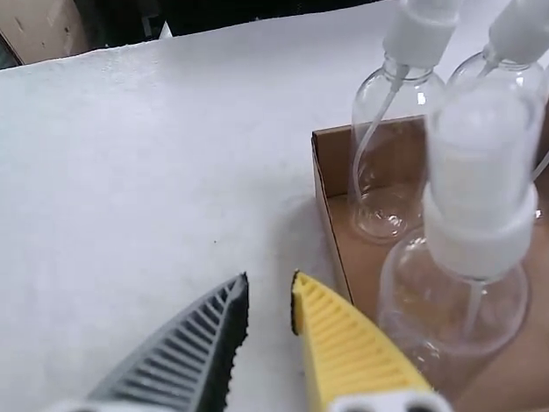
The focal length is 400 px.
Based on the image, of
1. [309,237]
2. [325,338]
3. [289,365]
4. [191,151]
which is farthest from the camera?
[191,151]

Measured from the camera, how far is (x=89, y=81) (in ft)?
1.225

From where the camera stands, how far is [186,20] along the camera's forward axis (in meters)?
0.528

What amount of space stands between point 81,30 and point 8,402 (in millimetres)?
1008

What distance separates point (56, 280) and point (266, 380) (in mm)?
138

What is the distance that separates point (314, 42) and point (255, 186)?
18.8 cm

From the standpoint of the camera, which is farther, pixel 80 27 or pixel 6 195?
pixel 80 27

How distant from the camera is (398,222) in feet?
0.760

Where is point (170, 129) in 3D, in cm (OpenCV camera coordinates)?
(-8.3, -6.1, 31.5)

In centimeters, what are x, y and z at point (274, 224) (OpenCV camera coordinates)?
(0.0, 1.2, 24.3)

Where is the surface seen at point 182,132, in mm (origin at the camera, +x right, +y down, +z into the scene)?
(-72, -58, 311)

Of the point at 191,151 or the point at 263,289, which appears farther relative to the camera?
the point at 191,151

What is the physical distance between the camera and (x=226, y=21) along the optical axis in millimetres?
523

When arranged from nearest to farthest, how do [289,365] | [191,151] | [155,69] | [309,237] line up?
[289,365] → [309,237] → [191,151] → [155,69]

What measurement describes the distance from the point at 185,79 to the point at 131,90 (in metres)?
0.049

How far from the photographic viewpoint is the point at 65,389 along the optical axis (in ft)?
0.633

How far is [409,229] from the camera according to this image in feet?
0.753

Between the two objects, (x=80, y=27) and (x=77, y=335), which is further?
(x=80, y=27)

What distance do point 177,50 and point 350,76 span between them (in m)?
0.176

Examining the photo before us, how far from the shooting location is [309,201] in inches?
9.96

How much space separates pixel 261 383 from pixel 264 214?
10.1 centimetres

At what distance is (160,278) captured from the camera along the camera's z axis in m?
0.228

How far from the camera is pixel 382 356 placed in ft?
0.303
